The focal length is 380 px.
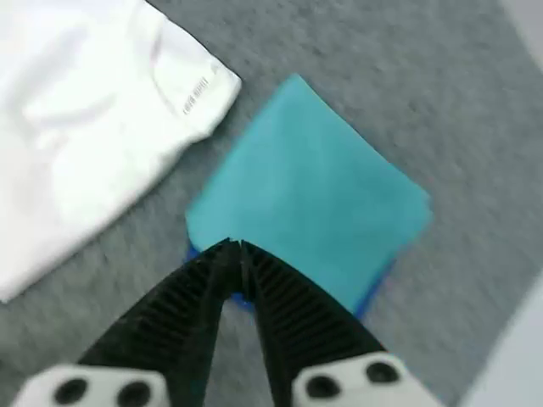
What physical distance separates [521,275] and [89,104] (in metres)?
0.477

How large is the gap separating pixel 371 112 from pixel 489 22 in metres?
0.154

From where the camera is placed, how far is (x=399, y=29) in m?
0.333

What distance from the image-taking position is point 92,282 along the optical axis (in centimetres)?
27.8

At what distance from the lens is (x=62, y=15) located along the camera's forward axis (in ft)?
0.799

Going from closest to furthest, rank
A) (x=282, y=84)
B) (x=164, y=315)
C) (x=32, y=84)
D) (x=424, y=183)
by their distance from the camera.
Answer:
(x=164, y=315) < (x=32, y=84) < (x=282, y=84) < (x=424, y=183)

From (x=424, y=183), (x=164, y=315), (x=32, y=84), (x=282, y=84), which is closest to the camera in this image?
(x=164, y=315)

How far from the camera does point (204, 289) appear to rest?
0.354 feet

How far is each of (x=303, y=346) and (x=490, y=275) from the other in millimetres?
419

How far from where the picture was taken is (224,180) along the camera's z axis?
265 millimetres

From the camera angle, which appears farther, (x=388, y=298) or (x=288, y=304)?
(x=388, y=298)

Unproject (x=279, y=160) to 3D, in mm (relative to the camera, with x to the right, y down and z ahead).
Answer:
(9, -27, 276)

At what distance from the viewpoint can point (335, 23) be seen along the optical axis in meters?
0.312

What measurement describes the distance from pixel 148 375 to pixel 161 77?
234mm

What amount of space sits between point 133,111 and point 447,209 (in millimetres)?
308

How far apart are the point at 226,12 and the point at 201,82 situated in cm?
5.5

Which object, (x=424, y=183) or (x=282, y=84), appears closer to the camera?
(x=282, y=84)

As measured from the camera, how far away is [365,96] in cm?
33.3

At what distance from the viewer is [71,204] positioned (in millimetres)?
264

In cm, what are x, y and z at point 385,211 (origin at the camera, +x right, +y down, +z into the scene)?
(9.6, 1.0, 31.1)

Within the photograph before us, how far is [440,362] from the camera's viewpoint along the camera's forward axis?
0.425 m

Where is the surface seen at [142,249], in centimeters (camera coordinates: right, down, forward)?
(-9.2, 3.8, 28.7)
